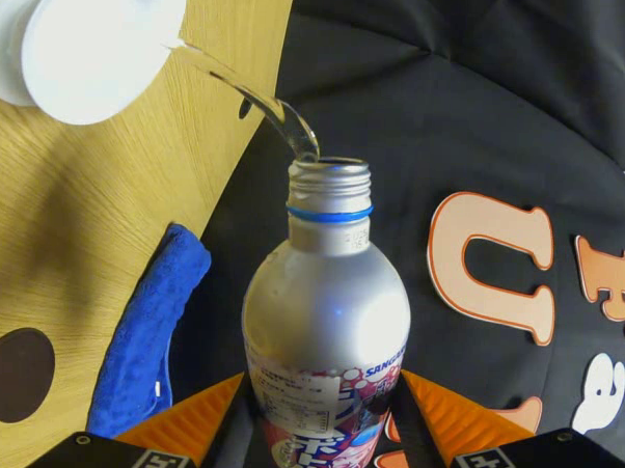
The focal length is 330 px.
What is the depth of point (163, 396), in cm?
40.7
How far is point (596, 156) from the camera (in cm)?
74.1
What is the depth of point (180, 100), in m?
0.30
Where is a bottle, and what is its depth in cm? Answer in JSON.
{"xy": [324, 297], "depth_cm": 8.9}
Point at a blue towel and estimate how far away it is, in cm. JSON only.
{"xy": [144, 326], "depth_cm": 33.9}
